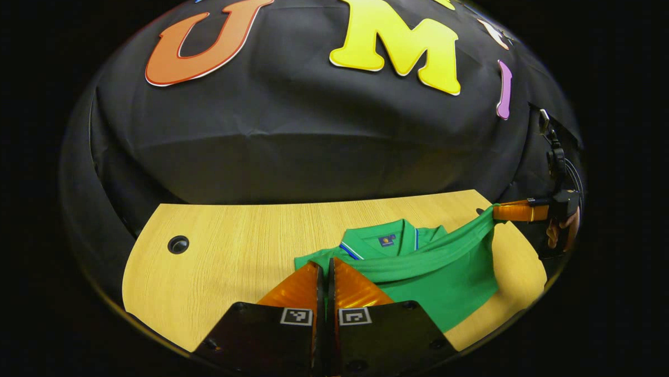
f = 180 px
So how far away from us is the green polo shirt at x=447, y=284 in this picture in inches? A rough figure will do. Return JSON. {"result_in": 9}
Tell me the distance from the camera to the wooden table at x=225, y=245. [inches] A rough figure will do. Return JSON. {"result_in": 11}
Checking: how far is the point at x=275, y=224 from my camera right now in inches? A rough figure will do. Return JSON. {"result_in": 14}
In this picture, how far from the camera is the point at x=449, y=136 in inches? A rough figure will do. Return JSON. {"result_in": 15}
How far away from the viewer does the point at x=377, y=58 sit in inches? A rough figure will do. Return JSON. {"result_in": 10}
Check which of the point at x=338, y=77 and the point at x=277, y=169 is farther from the camera. Return JSON. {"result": "point at x=277, y=169"}
